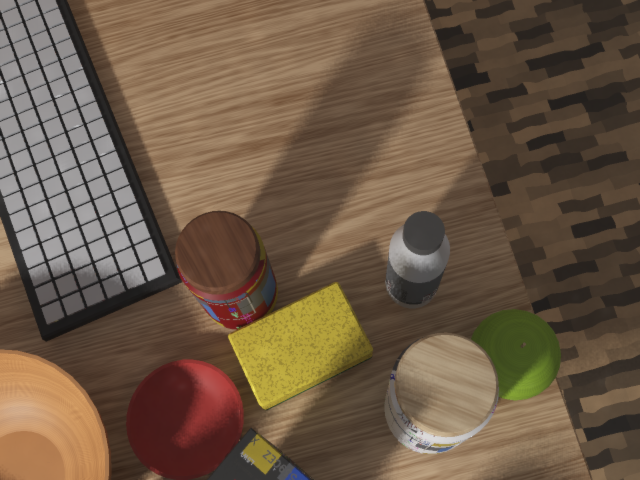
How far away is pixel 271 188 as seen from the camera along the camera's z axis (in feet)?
2.534

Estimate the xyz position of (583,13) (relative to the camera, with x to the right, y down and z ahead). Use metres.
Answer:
(0.525, -0.451, 1.649)

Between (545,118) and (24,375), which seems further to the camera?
(545,118)

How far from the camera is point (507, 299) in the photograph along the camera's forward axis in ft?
2.395

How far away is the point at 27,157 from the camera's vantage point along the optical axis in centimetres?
77.4

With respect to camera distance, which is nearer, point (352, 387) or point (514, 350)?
point (514, 350)

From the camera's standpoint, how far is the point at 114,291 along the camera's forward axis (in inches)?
28.75

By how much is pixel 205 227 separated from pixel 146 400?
0.588 ft

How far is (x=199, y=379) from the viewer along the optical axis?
2.336ft

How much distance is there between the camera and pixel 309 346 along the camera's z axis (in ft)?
2.268

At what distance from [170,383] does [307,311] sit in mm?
134

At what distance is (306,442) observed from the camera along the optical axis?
70.0 centimetres

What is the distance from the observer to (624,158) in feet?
5.085

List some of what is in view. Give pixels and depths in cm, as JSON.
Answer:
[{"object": "sponge", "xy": [300, 345], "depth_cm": 69.2}, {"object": "bowl", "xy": [184, 419], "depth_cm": 70.6}]

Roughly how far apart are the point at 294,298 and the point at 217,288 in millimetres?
143

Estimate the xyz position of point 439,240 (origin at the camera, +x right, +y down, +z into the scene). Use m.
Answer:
(0.086, 0.000, 0.597)

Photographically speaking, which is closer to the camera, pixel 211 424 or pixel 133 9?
pixel 211 424

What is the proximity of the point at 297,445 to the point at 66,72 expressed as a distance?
1.369ft
